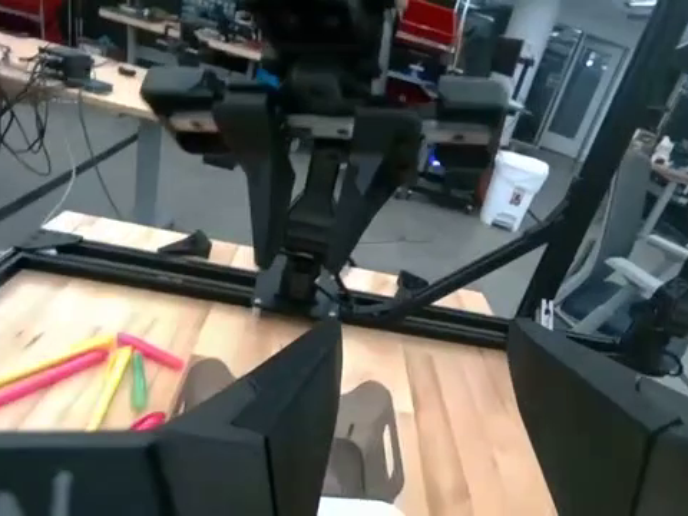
(1) How far from the camera would you say point x=171, y=363 is, in centimetres?
Solution: 54.8 cm.
(2) Point x=493, y=373 — depth, in centimetres?
Solution: 67.1 cm.
(3) Point x=75, y=39 or point x=627, y=105: which one is farther away from the camera?
Solution: Point x=75, y=39.
(4) Of point x=581, y=440 and point x=539, y=23, which lies nearer to the camera?
Solution: Point x=581, y=440.
(5) distance camera point x=42, y=27
(Unit: centimetres)
Solution: 368.0 cm.
(6) If I drew a straight line from point x=493, y=373 to point x=581, y=440, how long would it be, in centimetres?
Solution: 64.4 cm.
